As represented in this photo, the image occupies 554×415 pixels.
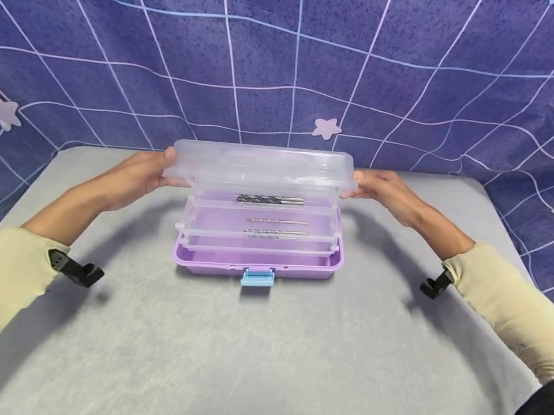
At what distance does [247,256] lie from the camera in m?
0.49

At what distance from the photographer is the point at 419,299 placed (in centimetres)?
45.9

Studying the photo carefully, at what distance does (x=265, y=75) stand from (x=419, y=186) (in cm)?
44.7

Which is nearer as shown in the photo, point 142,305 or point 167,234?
point 142,305

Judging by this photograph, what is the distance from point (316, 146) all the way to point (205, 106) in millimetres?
242

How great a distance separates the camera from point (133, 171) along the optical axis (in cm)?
37.0

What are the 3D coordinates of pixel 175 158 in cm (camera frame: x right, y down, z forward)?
(-12.7, -6.9, 36.7)

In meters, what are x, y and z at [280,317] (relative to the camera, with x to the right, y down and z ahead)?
(0.007, 0.197, 0.447)

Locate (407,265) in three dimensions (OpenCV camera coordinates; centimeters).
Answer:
(25.0, 12.4, 50.0)

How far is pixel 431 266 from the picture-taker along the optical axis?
0.49m

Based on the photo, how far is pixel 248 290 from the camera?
473 mm

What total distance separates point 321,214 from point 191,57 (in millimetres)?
332

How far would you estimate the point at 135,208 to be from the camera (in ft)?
1.92

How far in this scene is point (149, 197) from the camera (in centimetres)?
59.7

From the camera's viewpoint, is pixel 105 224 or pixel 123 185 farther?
pixel 105 224

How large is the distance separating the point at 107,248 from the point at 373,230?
19.63 inches

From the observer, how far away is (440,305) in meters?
0.45

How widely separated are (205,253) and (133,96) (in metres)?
0.35

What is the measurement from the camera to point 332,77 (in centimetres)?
43.8

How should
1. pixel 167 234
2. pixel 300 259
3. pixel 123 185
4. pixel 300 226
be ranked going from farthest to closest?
pixel 167 234 > pixel 300 259 > pixel 300 226 > pixel 123 185

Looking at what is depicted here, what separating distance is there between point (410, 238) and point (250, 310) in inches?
13.63

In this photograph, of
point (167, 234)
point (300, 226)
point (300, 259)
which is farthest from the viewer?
point (167, 234)

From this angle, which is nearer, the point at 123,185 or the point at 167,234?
the point at 123,185
